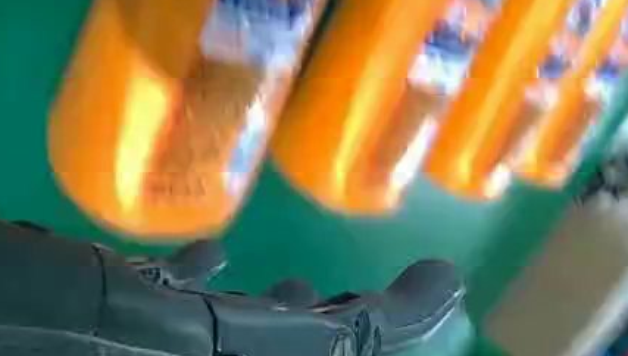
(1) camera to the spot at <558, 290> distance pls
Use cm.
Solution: Along the camera's viewing axis, the spot at <558, 290> is 88.8 cm out.
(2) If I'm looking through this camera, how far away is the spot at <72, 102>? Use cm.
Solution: From where the picture was taken, the spot at <72, 102> is about 27.3 cm away.
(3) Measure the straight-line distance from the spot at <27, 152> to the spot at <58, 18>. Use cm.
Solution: The spot at <27, 152> and the spot at <58, 18> are 6.7 cm apart.
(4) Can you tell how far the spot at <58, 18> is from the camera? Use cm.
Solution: In this image, the depth of the spot at <58, 18> is roughly 25.7 cm.
